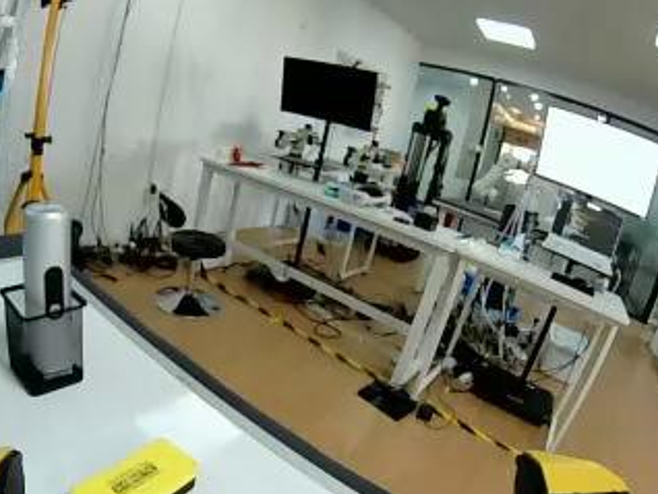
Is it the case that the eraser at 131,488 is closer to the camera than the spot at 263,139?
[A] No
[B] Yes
B
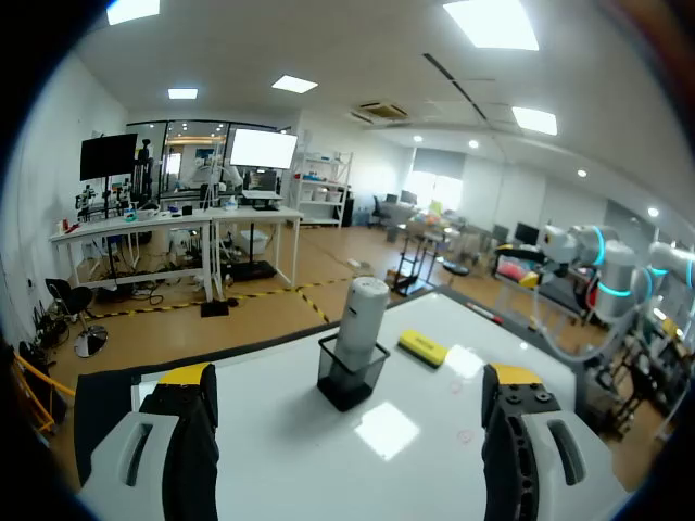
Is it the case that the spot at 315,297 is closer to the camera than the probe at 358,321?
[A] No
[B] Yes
A
